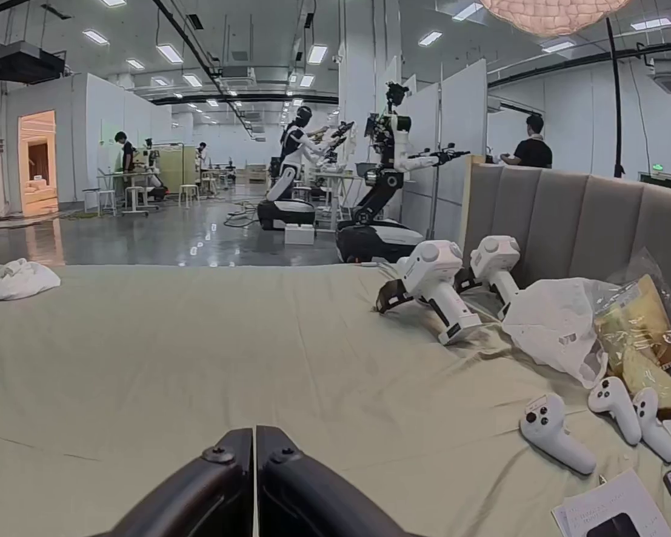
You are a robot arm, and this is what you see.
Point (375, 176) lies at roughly 9.0ft from the camera.
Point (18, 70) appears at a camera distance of 12.7ft.
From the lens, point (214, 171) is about 21.0ft away.
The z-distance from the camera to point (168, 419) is 1.2ft.
